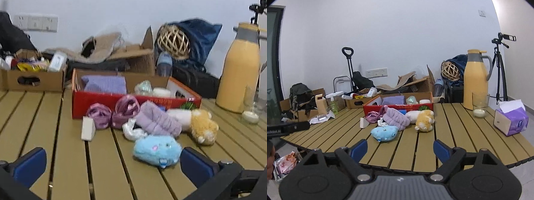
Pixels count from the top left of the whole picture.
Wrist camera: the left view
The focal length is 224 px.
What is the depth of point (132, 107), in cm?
46.1
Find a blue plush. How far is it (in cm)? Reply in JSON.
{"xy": [157, 152], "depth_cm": 35.2}
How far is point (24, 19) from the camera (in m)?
1.121
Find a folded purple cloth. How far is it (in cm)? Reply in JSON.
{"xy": [105, 84], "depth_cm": 66.9}
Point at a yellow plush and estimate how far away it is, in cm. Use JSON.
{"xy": [203, 127], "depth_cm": 43.9}
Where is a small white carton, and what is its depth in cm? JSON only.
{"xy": [88, 128], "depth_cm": 42.1}
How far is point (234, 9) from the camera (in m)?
1.292
